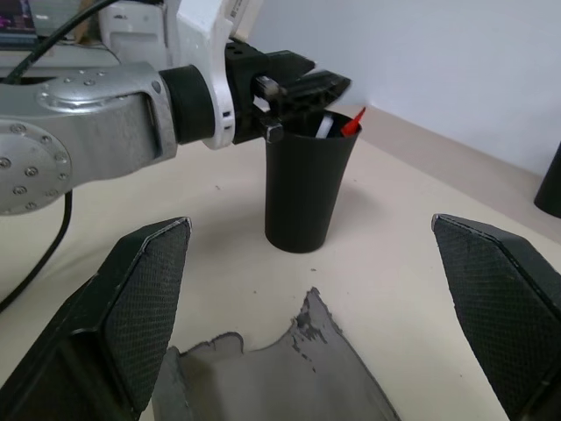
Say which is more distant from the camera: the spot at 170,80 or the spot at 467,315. the spot at 170,80
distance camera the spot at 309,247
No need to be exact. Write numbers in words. thirty-one centimetres
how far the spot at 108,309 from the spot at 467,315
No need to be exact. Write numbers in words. eight centimetres
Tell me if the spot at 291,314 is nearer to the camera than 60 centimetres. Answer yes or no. yes
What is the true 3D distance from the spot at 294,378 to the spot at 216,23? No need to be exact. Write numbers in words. twenty centimetres
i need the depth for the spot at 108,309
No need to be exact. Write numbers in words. six centimetres
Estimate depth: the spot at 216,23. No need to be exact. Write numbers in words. eighteen centimetres
